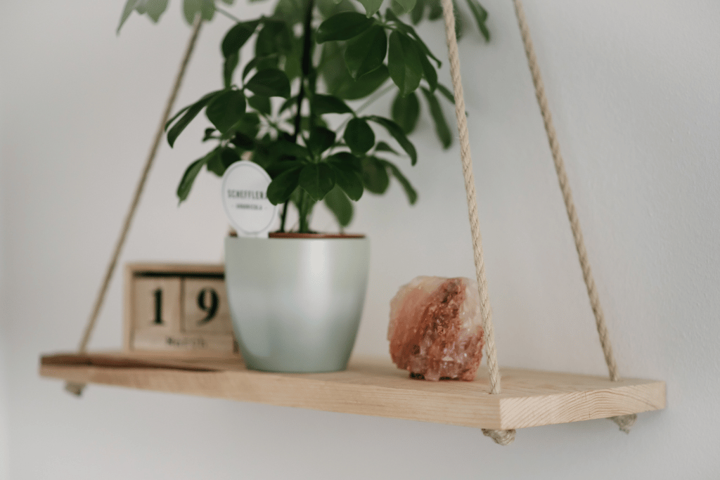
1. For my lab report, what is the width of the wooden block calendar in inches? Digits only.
4.7
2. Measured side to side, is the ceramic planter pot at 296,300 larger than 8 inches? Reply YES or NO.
NO.
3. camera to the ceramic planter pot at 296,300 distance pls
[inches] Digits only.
36.0
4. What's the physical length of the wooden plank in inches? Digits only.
21.0
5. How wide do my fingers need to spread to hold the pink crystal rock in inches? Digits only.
3.3
